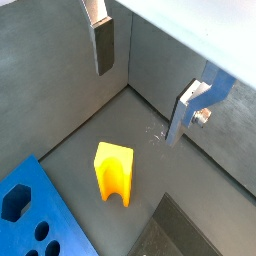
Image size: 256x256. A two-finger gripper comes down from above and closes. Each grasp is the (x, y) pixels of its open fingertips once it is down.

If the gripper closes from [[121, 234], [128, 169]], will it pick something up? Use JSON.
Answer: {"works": false, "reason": "finger_hits_object"}

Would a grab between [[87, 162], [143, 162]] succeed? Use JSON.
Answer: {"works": true}

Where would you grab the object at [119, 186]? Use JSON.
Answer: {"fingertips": [[92, 178], [136, 161]]}

